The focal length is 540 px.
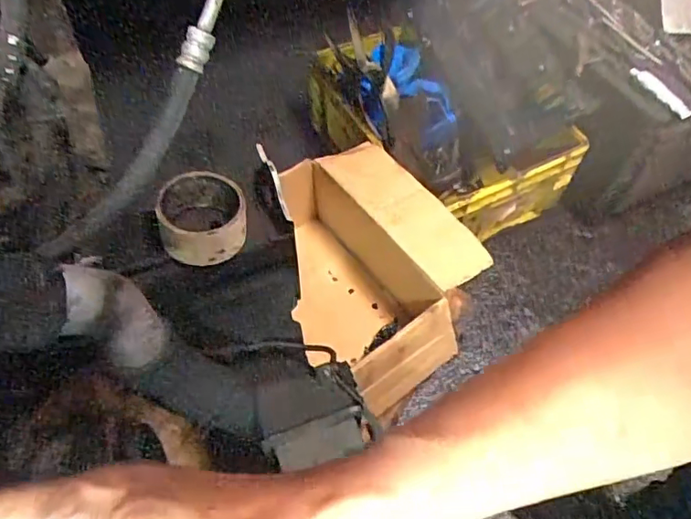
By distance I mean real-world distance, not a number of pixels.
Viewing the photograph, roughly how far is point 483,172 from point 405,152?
0.748ft

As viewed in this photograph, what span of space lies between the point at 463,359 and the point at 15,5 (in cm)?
93.3

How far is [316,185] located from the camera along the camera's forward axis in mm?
1130

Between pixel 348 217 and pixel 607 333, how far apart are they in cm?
88.5

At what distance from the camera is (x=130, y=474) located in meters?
0.214

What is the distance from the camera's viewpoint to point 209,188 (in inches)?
23.04

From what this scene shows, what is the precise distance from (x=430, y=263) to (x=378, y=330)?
0.201 m

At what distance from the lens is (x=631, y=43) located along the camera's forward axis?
45.55 inches

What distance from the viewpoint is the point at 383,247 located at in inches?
41.10

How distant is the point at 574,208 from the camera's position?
4.299 ft

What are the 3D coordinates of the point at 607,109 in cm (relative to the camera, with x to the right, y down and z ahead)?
(55.2, -31.7, 113.4)

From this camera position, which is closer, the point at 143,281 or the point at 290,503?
the point at 290,503

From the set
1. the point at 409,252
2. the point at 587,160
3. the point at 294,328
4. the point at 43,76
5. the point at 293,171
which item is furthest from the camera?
the point at 587,160

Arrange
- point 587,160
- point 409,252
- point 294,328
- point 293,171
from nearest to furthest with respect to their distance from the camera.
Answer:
1. point 294,328
2. point 409,252
3. point 293,171
4. point 587,160

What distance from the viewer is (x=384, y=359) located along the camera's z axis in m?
0.896

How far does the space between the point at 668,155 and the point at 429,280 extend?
673 millimetres

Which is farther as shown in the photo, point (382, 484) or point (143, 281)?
point (143, 281)

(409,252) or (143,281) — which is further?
(409,252)

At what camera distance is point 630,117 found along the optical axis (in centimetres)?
113.8

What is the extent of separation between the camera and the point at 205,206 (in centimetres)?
60.2

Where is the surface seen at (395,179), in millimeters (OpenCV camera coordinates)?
(102, -164, 1106)

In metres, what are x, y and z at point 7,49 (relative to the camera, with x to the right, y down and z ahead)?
(-0.234, -0.145, 0.373)

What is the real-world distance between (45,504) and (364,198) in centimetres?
86.8
